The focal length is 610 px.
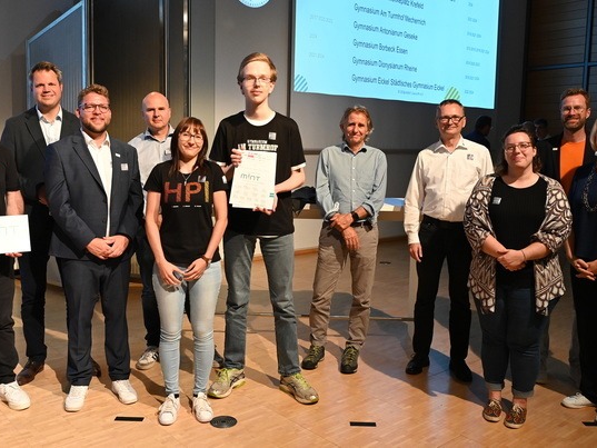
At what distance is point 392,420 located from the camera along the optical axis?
2905mm

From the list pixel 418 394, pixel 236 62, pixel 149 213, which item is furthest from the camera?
pixel 236 62

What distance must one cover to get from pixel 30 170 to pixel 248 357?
1.65 metres

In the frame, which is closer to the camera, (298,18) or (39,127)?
(39,127)

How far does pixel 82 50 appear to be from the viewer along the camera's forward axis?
4.70 m

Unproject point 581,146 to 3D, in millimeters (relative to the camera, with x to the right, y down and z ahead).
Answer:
(1477, -406, 3208)

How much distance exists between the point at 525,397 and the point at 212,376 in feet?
5.31

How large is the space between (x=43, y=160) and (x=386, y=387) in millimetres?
2184

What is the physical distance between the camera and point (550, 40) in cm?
959

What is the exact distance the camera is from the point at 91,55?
4.73 meters

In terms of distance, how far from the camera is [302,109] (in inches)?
268

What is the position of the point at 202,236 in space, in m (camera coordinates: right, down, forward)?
(-0.43, 0.06, 2.75)

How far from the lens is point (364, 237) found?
135 inches

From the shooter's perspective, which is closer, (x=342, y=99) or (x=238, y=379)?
(x=238, y=379)

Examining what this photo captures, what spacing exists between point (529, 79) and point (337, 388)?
26.6ft

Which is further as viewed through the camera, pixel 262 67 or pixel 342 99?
pixel 342 99

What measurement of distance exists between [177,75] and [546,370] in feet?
11.0

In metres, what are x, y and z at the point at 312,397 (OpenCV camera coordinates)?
(0.07, 0.87, 3.04)

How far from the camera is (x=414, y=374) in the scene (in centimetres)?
353

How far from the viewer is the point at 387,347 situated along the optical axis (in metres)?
4.02

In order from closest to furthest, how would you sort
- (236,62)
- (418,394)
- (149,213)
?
1. (149,213)
2. (418,394)
3. (236,62)

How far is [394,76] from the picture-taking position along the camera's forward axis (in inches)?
296

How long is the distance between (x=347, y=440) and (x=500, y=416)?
81 centimetres
